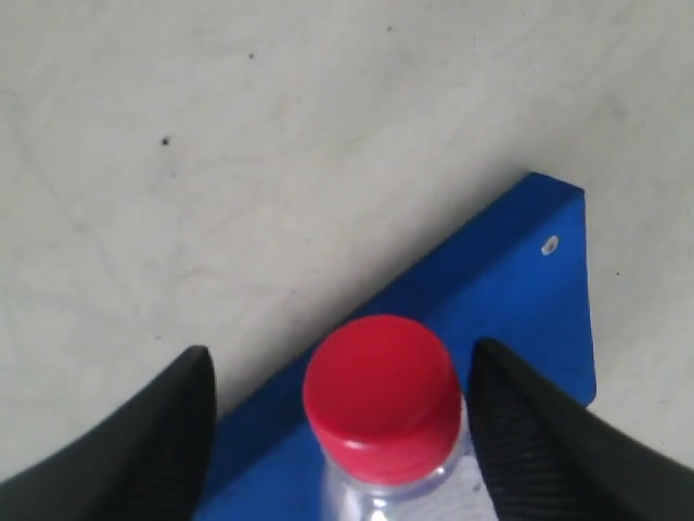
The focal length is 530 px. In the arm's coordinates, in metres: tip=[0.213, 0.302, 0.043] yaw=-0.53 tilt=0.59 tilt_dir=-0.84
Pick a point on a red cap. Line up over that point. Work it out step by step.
Red cap: pixel (380, 396)
Spot straight below the gripper: (352, 388)
Error right in the image ≈ -0.003 m
Error up in the image ≈ 0.011 m
Image right, in the arm's axes = (cos(yaw), sin(yaw)) = (cos(-0.53), sin(-0.53)) = (0.863, -0.506)
Image up, in the arm's axes = (-sin(yaw), cos(yaw)) = (0.506, 0.863)
Move = error right × image right + error up × image up = -0.003 × (0.863, -0.506) + 0.011 × (0.506, 0.863) = (0.003, 0.011) m
New position = tip + move = (0.213, 0.302) + (0.003, 0.011) = (0.216, 0.313) m
Distance to move = √(0.003² + 0.011²) = 0.011 m
Already lined up (within 0.02 m)? 0.011 < 0.02, so yes
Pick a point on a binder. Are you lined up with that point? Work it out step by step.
Binder: pixel (521, 282)
Spot straight below the gripper: (352, 388)
Error right in the image ≈ 0.086 m
Error up in the image ≈ -0.017 m, ignoring height (the point only appears above the landing spot because of the viewpoint)
Image right, in the arm's axes = (cos(yaw), sin(yaw)) = (cos(-0.53), sin(-0.53)) = (0.863, -0.506)
Image up, in the arm's axes = (-sin(yaw), cos(yaw)) = (0.506, 0.863)
Move = error right × image right + error up × image up = 0.086 × (0.863, -0.506) + (-0.017) × (0.506, 0.863) = (0.066, -0.058) m
New position = tip + move = (0.213, 0.302) + (0.066, -0.058) = (0.279, 0.244) m
Distance to move = √(0.066² + (-0.058)²) = 0.088 m
Lined up (within 0.02 m)? 0.088 ≥ 0.02, so no
